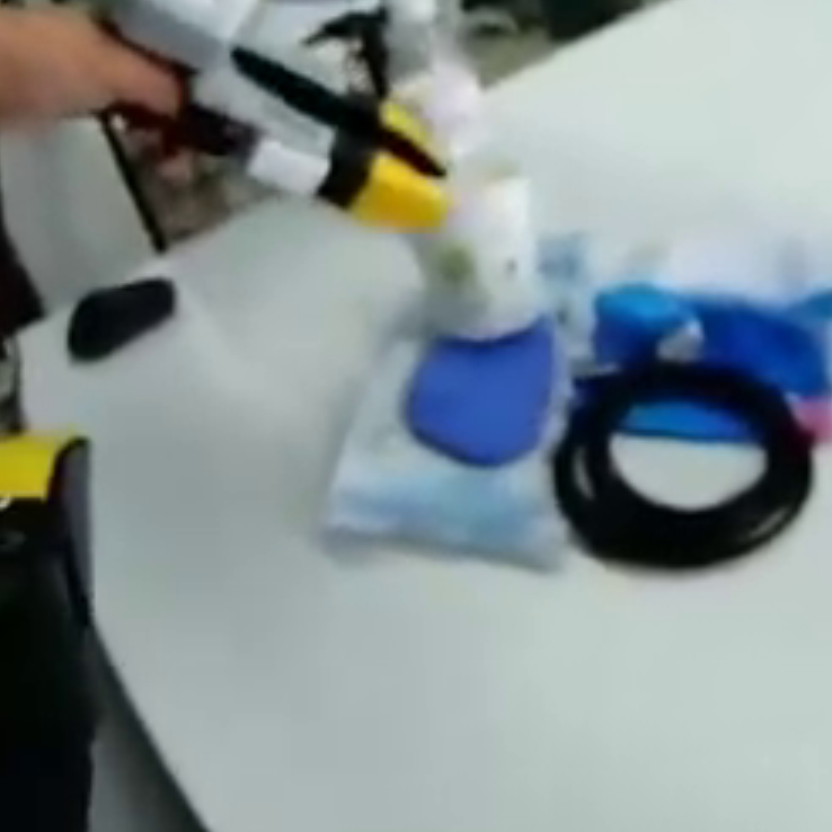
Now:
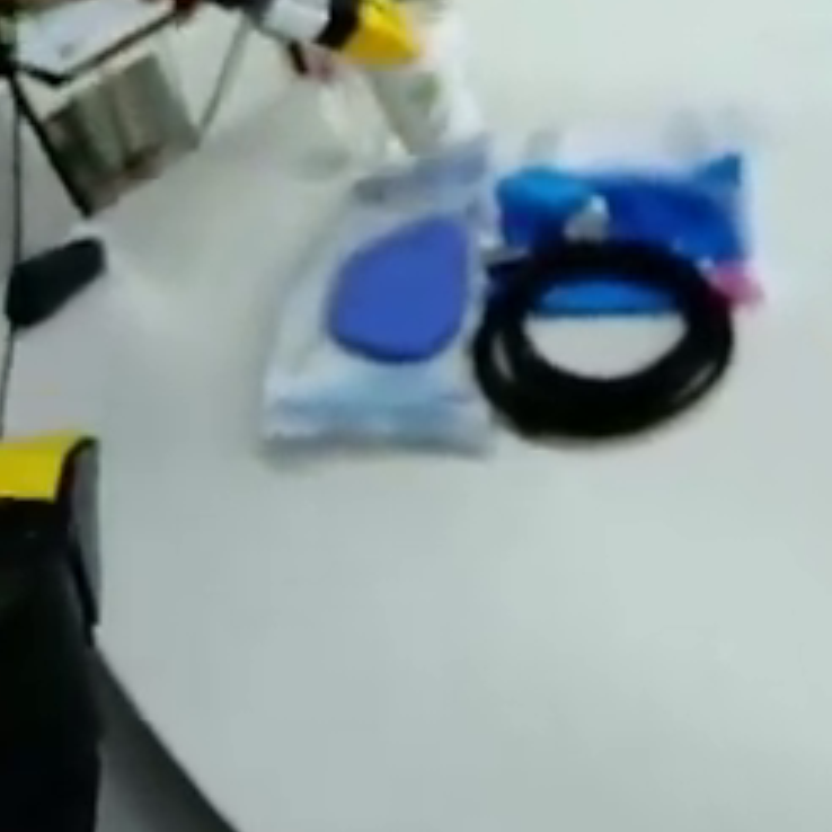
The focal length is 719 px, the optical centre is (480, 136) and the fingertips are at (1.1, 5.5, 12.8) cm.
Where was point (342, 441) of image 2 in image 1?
[411, 541]
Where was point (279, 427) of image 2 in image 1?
[345, 519]
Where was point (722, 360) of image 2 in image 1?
[799, 500]
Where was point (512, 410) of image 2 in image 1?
[588, 531]
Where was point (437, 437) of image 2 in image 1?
[511, 550]
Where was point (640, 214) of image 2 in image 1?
[734, 339]
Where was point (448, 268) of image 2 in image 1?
[533, 375]
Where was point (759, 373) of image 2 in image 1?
out of view
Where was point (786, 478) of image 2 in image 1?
out of view
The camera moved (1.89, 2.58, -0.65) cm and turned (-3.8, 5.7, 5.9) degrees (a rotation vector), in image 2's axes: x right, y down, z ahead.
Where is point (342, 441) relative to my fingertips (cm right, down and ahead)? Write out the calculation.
In image 1: (411, 541)
Lens distortion: too large to triangulate
Depth ≈ 28.7 cm
Right of the camera ≈ -6.0 cm
Down from the camera ≈ 13.2 cm
From the fingertips = (right, down, depth) − fingertips = (-6.0, 13.2, 28.7) − (1.1, 5.5, 12.8) = (-7.1, 7.7, 15.9) cm
Is that point where the fingertips would close? no
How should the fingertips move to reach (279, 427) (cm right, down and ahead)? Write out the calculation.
In image 1: (345, 519)
Lens distortion: too large to triangulate
Depth ≈ 27.7 cm
Right of the camera ≈ -8.5 cm
Down from the camera ≈ 12.3 cm
From the fingertips = (right, down, depth) − fingertips = (-8.5, 12.3, 27.7) − (1.1, 5.5, 12.8) = (-9.6, 6.8, 14.9) cm
Is that point where the fingertips would close? no
